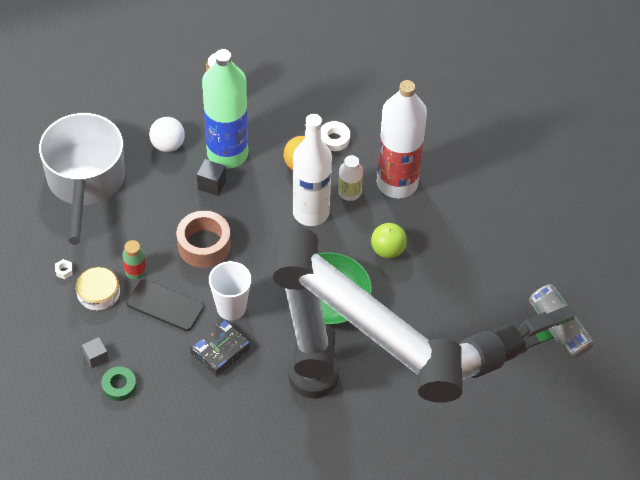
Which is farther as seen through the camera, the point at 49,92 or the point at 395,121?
the point at 49,92

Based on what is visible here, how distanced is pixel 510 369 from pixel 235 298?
0.551 meters

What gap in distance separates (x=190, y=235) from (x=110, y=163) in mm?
252

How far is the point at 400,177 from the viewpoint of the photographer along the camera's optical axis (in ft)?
10.313

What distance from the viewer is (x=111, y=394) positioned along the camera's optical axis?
2.908 m

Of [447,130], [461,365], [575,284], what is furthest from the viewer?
[447,130]

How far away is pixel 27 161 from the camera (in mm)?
3238

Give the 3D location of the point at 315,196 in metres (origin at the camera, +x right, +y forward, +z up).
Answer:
(-0.009, 3.074, 0.087)

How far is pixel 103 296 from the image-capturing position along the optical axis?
9.882 feet

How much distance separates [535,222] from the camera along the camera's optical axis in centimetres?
317.6

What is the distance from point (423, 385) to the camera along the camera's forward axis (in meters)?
2.520

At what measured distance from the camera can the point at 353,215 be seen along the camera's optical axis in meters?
3.177

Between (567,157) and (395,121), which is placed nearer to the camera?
(395,121)

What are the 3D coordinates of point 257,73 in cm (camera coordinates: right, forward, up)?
(-13.8, 338.7, 36.8)

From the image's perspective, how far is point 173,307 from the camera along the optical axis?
3.033 m

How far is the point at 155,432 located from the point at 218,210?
0.523 m

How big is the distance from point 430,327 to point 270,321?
31.6cm
